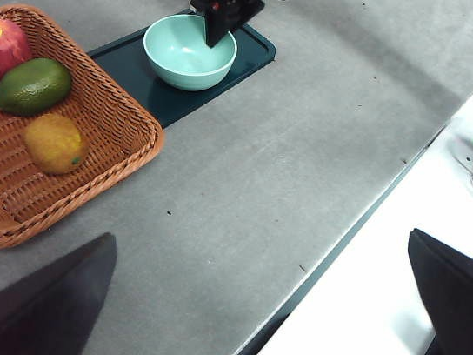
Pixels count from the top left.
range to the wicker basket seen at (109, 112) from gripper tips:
38.2 cm
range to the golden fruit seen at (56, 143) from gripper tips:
34.8 cm
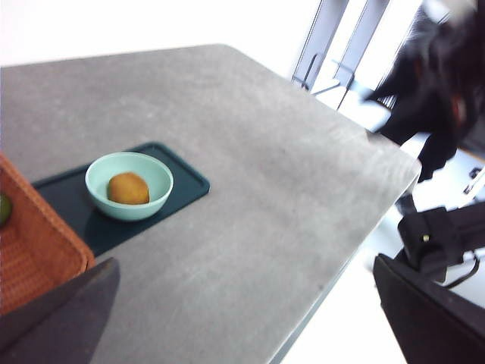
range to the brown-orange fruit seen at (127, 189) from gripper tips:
42.1 cm
